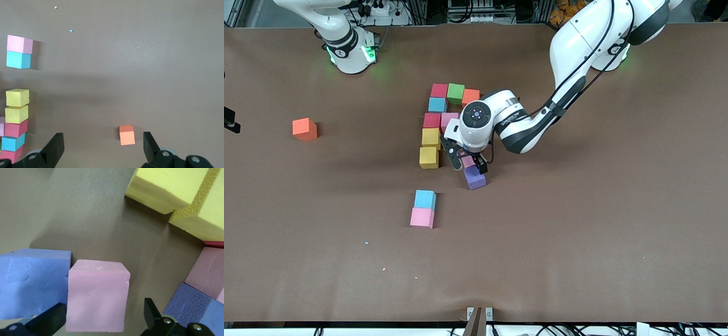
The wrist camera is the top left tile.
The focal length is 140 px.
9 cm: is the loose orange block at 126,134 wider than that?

No.

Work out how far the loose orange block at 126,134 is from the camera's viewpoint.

I'd estimate 56.6 cm.

